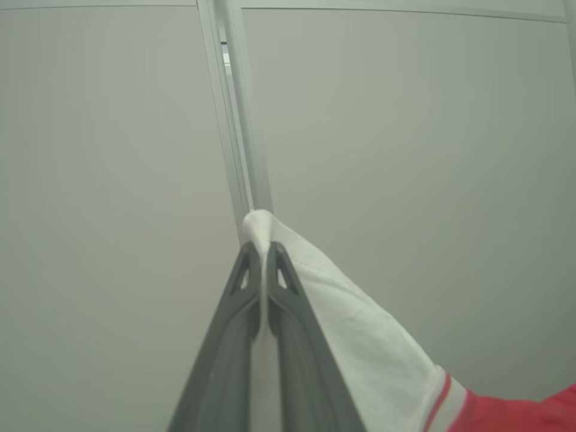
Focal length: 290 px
Now find how far the point at [482, 80] is from the point at [421, 186]. Measure in metres. Use a full sentence.
From the point at [421, 186] to the point at [482, 80] it is 0.290 meters.
Checking: how far is the point at [548, 257] from my camera right now? Measure in metres. Use a full sentence.
The range from the camera to the point at [548, 257] is 0.749 meters.
Distance from camera to the point at [421, 186] minus distance to the point at [51, 104]: what is it? Measure in metres. Use a full sentence.
The difference in camera distance, the point at [421, 186] minus the point at [51, 104], is 0.207 meters.
the camera and the point at [507, 252] more than 1 meter apart?
No.
depth from camera for the point at [482, 80]
Measure in metres. Use a full sentence.
From the viewpoint of this photo, the point at [482, 80] is 0.678 meters away.
Depth reading at the point at [305, 192]? Measure in metres. Use a full sentence.
The depth of the point at [305, 192] is 0.552 meters.
What is the true 3D distance from the point at [51, 104] to the point at [386, 190]? Measure in metres. Use a full sentence.
In the real scene, the point at [51, 104] and the point at [386, 190] are separated by 0.600 meters, point to point.
